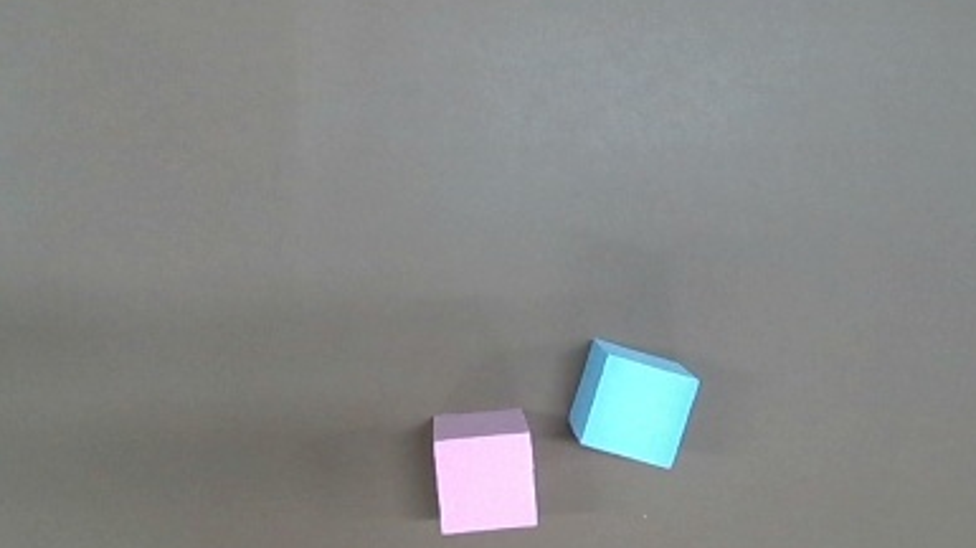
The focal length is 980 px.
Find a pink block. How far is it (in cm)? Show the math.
Pixel: (480, 447)
Edges: (479, 413), (490, 530)
Span in pixels = sqrt((490 - 479)**2 + (530 - 413)**2) = 118 px
Actual span ~ 7.3 cm
Distance from the camera = focal length * actual span / span in pixels = 980 * 7.3 / 118 = 60.6 cm
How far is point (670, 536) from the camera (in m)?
0.68
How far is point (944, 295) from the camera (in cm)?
66.7
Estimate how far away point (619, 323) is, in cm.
66.2
